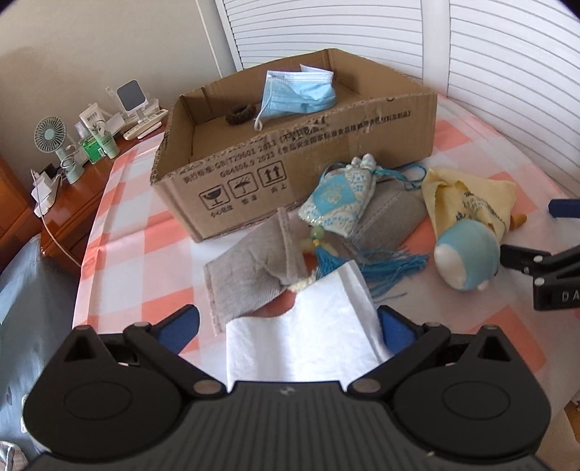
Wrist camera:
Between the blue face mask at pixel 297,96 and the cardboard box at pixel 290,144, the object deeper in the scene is the blue face mask.
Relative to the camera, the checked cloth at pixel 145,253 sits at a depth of 0.252 m.
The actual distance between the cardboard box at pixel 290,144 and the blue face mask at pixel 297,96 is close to 0.157 m.
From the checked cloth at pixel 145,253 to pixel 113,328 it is 0.086 m.
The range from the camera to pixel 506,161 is 0.223 m.
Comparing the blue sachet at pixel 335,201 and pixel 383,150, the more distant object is pixel 383,150.
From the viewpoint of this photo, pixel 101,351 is 0.065 m away.
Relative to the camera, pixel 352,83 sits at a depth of 0.338 m.
